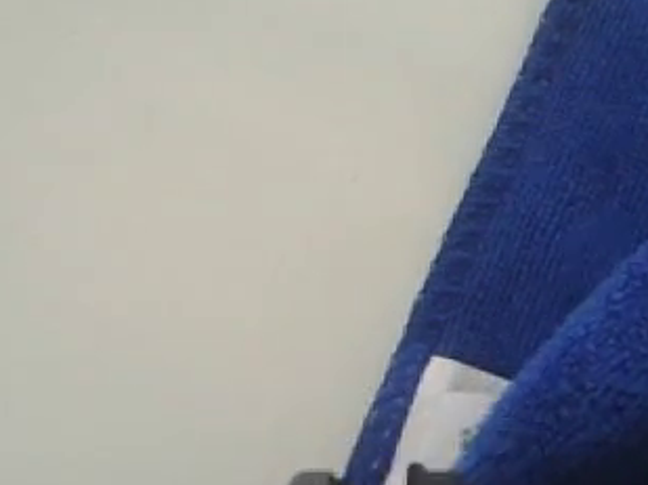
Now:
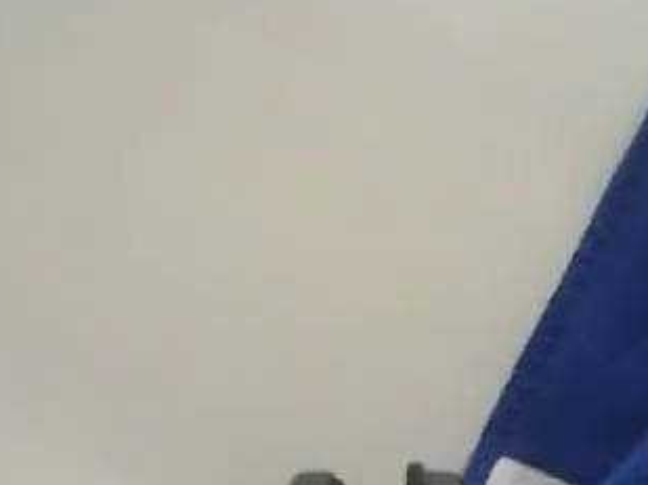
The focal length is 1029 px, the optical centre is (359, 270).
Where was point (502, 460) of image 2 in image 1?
[433, 361]
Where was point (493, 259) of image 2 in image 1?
[410, 105]
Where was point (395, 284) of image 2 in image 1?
[283, 145]
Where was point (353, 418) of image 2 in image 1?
[237, 321]
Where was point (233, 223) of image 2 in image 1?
[65, 76]
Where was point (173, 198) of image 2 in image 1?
out of view
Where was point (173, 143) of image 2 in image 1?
out of view
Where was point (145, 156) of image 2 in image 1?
out of view
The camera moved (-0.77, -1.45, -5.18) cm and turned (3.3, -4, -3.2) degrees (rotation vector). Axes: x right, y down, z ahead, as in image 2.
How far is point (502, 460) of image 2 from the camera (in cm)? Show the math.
In image 1: (433, 361)
Lens distortion: small
Corrected for the turn = (433, 361) rotated by (-3.3, 4, 3.2) degrees = (499, 428)
Shift in y = 428 - 460 = -32 px
Pixels from centre = 428 - 270 = 158 px
Depth = (focal length * move down - pixels from centre * move ahead) / shift = (1029 * (-1.45) - 158 * (-5.18)) / (-32) = (-1492.05 - (-818.44)) / (-32) = -673.61 / (-32) = 21.1 cm
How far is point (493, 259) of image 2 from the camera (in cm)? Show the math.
In image 1: (410, 105)
Lens distortion: small
Corrected for the turn = (410, 105) rotated by (-3.3, 4, 3.2) degrees = (489, 170)
Shift in y = 170 - 259 = -89 px
Pixels from centre = 170 - 270 = -100 px
Depth = (focal length * move down - pixels from centre * move ahead) / shift = (1029 * (-1.45) - (-100) * (-5.18)) / (-89) = (-1492.05 - 518) / (-89) = -2010.05 / (-89) = 22.6 cm
